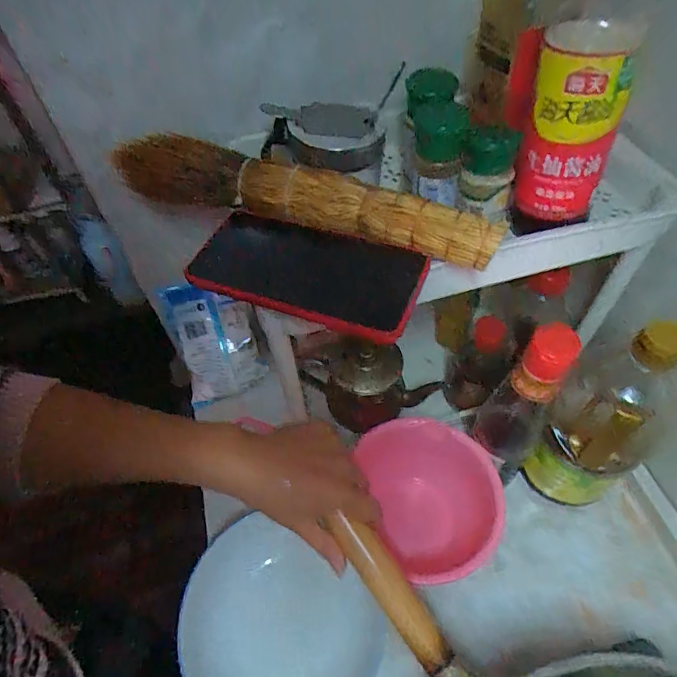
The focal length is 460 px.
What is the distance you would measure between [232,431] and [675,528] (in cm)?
47.9

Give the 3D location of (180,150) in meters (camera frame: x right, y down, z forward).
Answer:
(-0.123, -0.146, 0.356)

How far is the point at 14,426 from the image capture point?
0.303 metres

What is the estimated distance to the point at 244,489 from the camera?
1.082 feet

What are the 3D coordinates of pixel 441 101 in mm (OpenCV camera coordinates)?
(85, -197, 380)

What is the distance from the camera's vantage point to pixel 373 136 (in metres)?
0.359

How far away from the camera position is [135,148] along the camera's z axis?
368 millimetres

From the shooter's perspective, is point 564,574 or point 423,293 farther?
point 564,574

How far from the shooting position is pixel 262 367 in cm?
61.3

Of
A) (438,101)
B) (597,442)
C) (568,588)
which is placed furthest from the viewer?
(568,588)

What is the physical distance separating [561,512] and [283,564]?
31.2 cm

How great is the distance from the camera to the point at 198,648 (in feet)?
1.424

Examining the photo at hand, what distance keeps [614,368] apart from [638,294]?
105mm

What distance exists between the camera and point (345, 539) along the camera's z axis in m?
0.343

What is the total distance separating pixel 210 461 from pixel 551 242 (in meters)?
0.298

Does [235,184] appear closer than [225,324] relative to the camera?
Yes

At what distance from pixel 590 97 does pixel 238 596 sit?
1.688 feet

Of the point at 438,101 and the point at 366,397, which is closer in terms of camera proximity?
the point at 438,101

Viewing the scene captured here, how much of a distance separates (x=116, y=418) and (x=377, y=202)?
0.789 ft

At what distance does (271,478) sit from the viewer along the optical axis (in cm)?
32.9

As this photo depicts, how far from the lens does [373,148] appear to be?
0.362 m

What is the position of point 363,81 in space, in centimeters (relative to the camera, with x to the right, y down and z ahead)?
(3.0, -30.0, 53.5)

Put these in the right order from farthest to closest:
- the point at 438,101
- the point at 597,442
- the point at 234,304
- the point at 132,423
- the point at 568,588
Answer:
1. the point at 234,304
2. the point at 568,588
3. the point at 597,442
4. the point at 438,101
5. the point at 132,423
